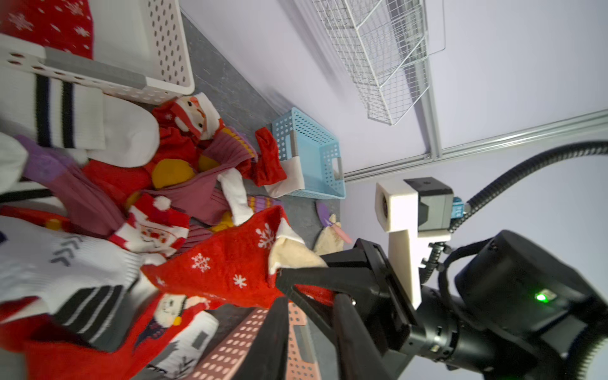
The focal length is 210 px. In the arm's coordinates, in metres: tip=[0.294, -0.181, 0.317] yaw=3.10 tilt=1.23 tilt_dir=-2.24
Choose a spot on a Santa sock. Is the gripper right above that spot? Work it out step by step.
Santa sock: at (155, 227)
Where the gripper would land: (104, 296)
Gap right in the picture ≈ 0.044 m
Gap up in the picture ≈ 0.075 m
Picture right, in the arm's axes = (cos(yaw), sin(yaw)) = (cos(3.10), sin(3.10)) = (-0.999, 0.042)
Picture up, in the arm's axes = (-sin(yaw), cos(yaw)) = (-0.042, -0.999)
Move = gap right × picture right + gap up × picture up = 0.044 × (-0.999, 0.042) + 0.075 × (-0.042, -0.999) = (-0.047, -0.073) m
New position = tip + move = (0.294, -0.181) + (-0.047, -0.073) = (0.247, -0.254) m
Distance to move = √((-0.047)² + (-0.073)²) = 0.087 m
Lined up (within 0.02 m)? 0.087 ≥ 0.02, so no
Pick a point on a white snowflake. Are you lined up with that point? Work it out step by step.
White snowflake: at (199, 260)
Where the gripper would land: (104, 296)
Gap right in the picture ≈ 0.011 m
Gap up in the picture ≈ 0.025 m
Picture right, in the arm's axes = (cos(yaw), sin(yaw)) = (cos(3.10), sin(3.10)) = (-0.999, 0.042)
Picture up, in the arm's axes = (-sin(yaw), cos(yaw)) = (-0.042, -0.999)
Move = gap right × picture right + gap up × picture up = 0.011 × (-0.999, 0.042) + 0.025 × (-0.042, -0.999) = (-0.012, -0.025) m
New position = tip + move = (0.294, -0.181) + (-0.012, -0.025) = (0.282, -0.206) m
Distance to move = √((-0.012)² + (-0.025)²) = 0.028 m
Lined up (within 0.02 m)? 0.028 ≥ 0.02, so no
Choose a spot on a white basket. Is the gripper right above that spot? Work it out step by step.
White basket: at (155, 56)
Where the gripper would land: (104, 296)
Gap right in the picture ≈ -0.013 m (measured parallel to the ground, though from here the point appears right of the landing spot)
Gap up in the picture ≈ 0.324 m
Picture right, in the arm's axes = (cos(yaw), sin(yaw)) = (cos(3.10), sin(3.10)) = (-0.999, 0.042)
Picture up, in the arm's axes = (-sin(yaw), cos(yaw)) = (-0.042, -0.999)
Move = gap right × picture right + gap up × picture up = -0.013 × (-0.999, 0.042) + 0.324 × (-0.042, -0.999) = (-0.001, -0.324) m
New position = tip + move = (0.294, -0.181) + (-0.001, -0.324) = (0.293, -0.505) m
Distance to move = √((-0.001)² + (-0.324)²) = 0.324 m
Lined up (within 0.02 m)? 0.324 ≥ 0.02, so no
